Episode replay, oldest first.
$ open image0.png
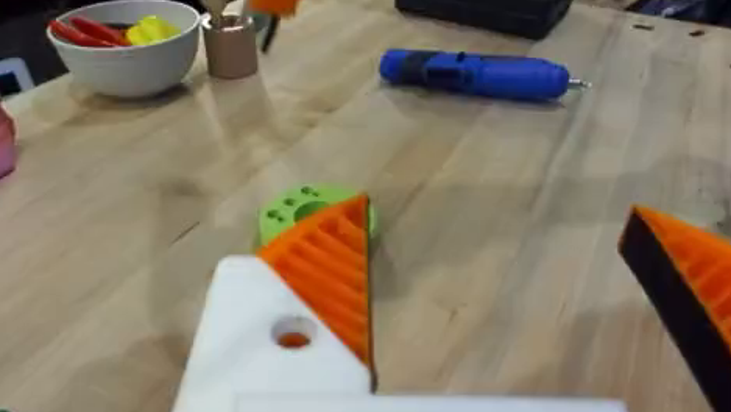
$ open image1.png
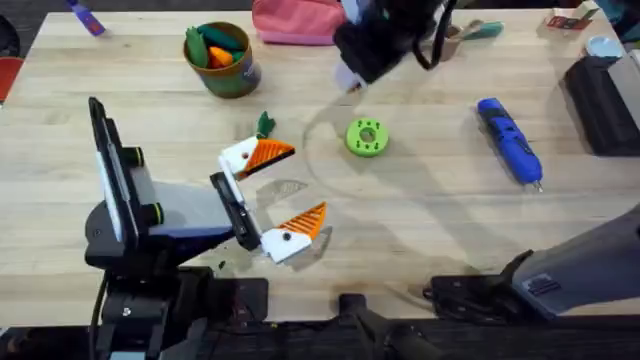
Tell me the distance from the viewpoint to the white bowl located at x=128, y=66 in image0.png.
55.5 cm
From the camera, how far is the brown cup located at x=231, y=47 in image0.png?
63.4 cm
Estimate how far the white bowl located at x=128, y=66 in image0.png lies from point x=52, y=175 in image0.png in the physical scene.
13.2 cm
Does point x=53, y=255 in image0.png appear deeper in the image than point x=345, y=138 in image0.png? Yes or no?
No
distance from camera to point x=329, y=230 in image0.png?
17.3 cm
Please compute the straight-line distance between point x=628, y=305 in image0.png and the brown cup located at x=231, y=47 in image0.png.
47.9 cm
